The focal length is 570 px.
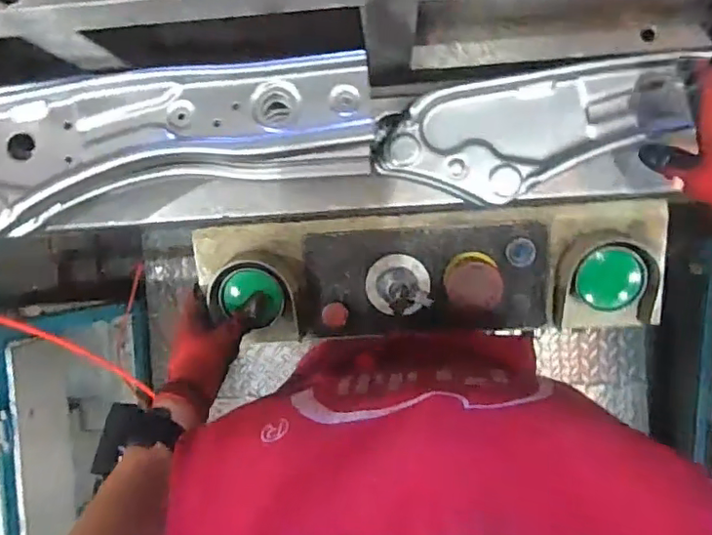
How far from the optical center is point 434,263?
595mm

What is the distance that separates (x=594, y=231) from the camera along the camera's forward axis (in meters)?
0.585

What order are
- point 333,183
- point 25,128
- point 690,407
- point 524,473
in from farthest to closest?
1. point 690,407
2. point 333,183
3. point 25,128
4. point 524,473

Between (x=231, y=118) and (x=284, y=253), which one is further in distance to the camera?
(x=284, y=253)

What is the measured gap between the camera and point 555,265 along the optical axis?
59.5cm

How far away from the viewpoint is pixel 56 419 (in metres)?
1.068

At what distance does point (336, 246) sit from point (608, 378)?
3.234ft

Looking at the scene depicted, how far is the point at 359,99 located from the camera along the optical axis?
1.554ft

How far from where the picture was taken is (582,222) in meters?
0.596

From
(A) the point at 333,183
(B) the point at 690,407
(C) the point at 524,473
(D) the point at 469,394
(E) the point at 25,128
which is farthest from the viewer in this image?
(B) the point at 690,407

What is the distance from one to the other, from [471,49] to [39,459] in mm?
983

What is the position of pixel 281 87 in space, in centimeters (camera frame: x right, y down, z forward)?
(-6.3, -15.2, 47.8)

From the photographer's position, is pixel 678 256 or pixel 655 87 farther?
pixel 678 256

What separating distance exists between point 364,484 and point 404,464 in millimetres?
20

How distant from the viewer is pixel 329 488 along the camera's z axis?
25.0 cm

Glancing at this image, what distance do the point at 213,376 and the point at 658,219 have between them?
0.475 meters

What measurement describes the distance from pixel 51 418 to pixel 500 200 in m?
0.932

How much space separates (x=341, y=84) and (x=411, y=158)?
0.332 feet

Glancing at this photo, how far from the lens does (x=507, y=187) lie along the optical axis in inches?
20.90

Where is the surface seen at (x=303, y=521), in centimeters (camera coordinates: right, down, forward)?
(-2.2, 10.8, 24.1)

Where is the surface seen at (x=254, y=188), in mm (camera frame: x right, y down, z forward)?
(-105, -81, 583)

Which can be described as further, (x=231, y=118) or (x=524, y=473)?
(x=231, y=118)

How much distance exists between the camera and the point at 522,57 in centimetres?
54.6
